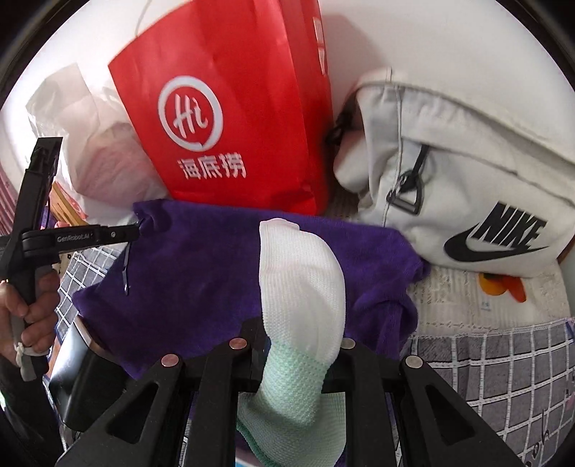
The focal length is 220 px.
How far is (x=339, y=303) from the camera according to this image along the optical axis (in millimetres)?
80

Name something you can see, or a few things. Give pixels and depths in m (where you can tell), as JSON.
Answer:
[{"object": "red bag", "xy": [233, 108], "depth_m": 0.161}, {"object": "white Nike pouch", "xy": [467, 198], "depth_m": 0.138}, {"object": "grey checked blanket", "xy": [503, 377]}, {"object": "dark box", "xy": [82, 377]}]

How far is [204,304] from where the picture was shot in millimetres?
211

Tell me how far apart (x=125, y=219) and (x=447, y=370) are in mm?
449

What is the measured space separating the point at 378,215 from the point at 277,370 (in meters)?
0.17

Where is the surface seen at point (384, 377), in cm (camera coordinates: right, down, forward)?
(3.5, 5.0, 6.7)

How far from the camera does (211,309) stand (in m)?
0.21

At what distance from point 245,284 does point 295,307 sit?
156 millimetres

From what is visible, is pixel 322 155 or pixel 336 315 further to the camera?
pixel 322 155

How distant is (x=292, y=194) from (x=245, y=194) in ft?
0.18

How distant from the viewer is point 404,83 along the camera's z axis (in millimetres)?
121

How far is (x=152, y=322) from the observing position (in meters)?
0.20

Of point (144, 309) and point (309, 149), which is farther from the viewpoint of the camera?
point (144, 309)

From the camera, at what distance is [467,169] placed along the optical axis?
128 millimetres

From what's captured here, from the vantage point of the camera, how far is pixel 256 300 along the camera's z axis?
207 mm

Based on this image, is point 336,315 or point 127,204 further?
point 127,204

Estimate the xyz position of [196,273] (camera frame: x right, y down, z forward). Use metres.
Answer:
(-0.111, 0.034, 0.239)

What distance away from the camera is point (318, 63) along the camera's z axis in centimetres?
16.3
